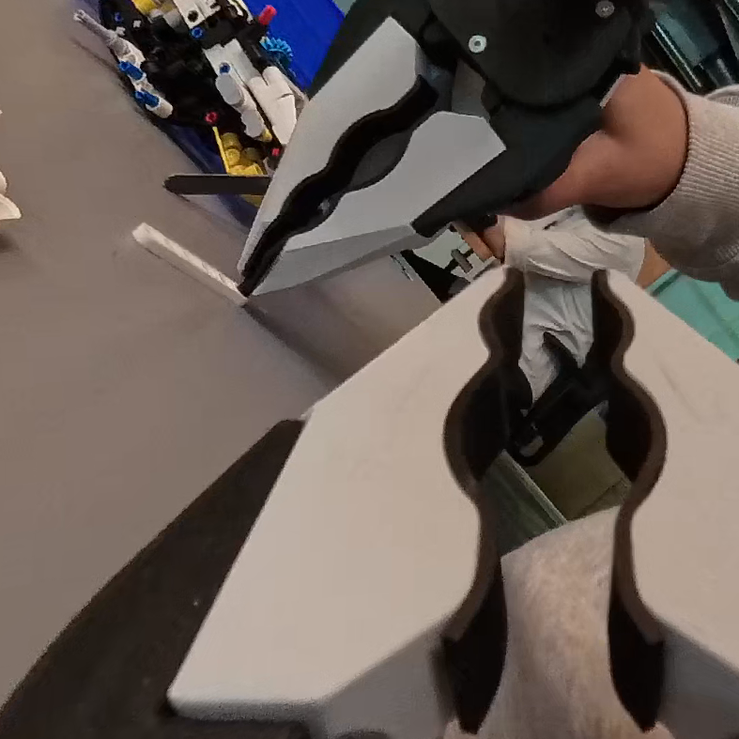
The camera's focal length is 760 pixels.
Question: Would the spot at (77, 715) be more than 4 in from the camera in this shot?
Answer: No

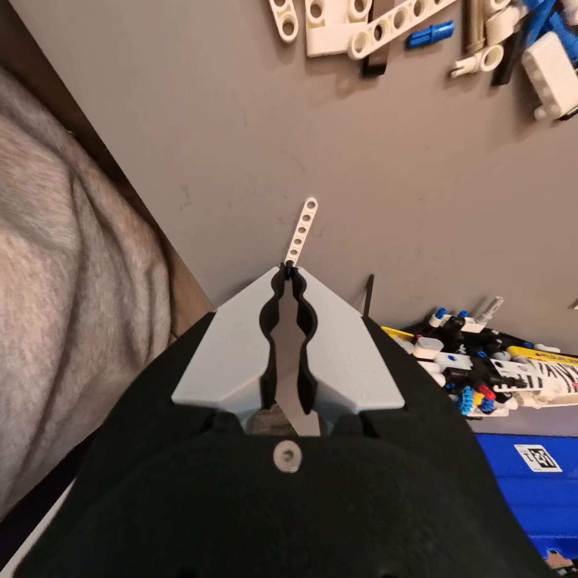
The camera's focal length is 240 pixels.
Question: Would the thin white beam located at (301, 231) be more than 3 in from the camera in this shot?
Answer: Yes

